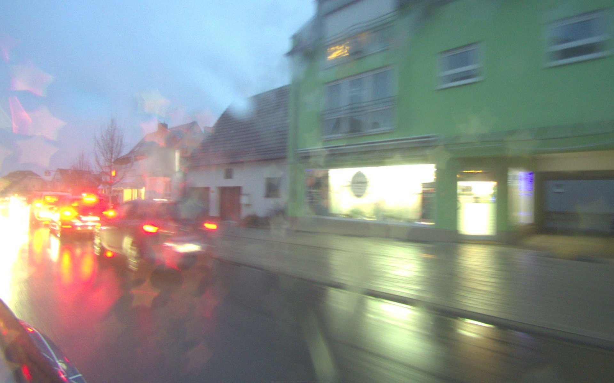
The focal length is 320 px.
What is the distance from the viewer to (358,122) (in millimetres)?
11658

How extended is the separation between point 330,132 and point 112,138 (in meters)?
16.7

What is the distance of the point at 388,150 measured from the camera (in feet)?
34.1

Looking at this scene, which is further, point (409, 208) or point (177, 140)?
point (177, 140)

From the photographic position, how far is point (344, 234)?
11619mm

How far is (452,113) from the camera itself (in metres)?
9.24

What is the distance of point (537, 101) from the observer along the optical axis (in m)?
7.88

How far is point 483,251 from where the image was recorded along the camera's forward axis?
9.28 metres

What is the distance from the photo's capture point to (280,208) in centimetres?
1567

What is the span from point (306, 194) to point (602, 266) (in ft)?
29.4

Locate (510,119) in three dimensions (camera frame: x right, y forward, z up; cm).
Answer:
(540, 825, 178)

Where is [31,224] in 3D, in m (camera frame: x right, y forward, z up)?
(-13.98, 16.48, -1.69)

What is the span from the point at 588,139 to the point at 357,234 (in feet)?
21.8

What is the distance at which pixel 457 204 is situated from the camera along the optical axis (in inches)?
360

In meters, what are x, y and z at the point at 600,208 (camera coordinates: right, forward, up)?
(20.41, 21.85, -1.22)

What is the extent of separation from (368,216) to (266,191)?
682 cm

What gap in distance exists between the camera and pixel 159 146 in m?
46.2

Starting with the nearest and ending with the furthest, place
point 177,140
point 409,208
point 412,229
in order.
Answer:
point 412,229
point 409,208
point 177,140

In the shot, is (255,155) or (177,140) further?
(177,140)

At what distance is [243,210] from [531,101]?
13486 millimetres

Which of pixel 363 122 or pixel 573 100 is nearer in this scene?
pixel 573 100

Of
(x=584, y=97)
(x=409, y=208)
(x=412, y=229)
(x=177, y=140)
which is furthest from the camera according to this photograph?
(x=177, y=140)

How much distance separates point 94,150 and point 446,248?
2213cm
